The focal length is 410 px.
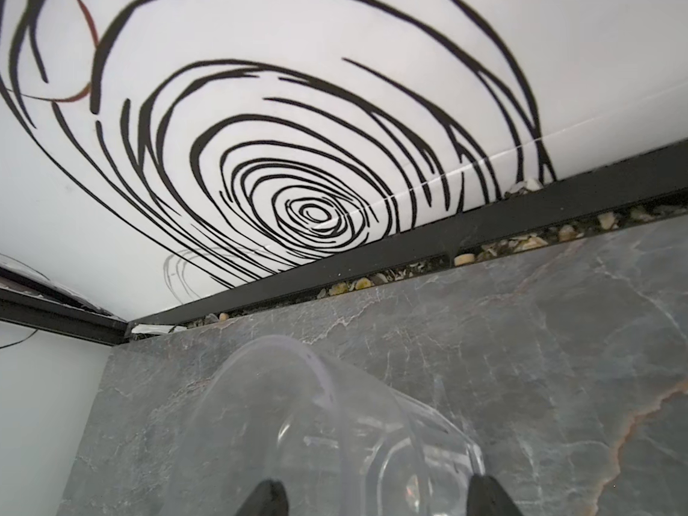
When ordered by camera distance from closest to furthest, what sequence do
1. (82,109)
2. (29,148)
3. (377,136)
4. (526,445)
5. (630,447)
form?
(630,447)
(526,445)
(377,136)
(82,109)
(29,148)

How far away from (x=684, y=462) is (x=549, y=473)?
0.132ft

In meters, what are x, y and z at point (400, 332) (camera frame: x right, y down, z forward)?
(0.030, 0.036, 0.206)

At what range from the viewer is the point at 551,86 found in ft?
0.524

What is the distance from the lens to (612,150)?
6.89 inches

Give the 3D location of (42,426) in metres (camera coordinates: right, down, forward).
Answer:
(-0.364, 0.192, 0.517)

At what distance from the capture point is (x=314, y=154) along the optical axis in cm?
22.7

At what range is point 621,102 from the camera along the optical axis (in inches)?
6.20

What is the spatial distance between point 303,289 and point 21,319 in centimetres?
40.9

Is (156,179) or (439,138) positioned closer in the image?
(439,138)

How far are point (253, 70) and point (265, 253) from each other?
0.166 metres

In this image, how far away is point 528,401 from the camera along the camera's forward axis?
14.9 centimetres

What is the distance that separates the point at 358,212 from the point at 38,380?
1.618ft

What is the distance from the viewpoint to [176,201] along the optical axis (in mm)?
303

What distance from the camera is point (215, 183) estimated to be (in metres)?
0.272

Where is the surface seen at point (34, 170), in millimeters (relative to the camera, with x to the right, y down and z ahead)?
(-217, -58, 304)

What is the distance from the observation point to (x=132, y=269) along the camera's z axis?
1.406ft

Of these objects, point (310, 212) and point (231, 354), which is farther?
point (231, 354)

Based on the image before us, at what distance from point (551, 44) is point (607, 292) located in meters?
0.089

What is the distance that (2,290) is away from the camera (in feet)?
1.628

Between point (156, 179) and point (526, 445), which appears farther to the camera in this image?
point (156, 179)

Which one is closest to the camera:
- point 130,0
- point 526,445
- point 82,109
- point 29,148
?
point 526,445

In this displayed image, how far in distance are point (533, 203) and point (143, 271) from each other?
1.244ft
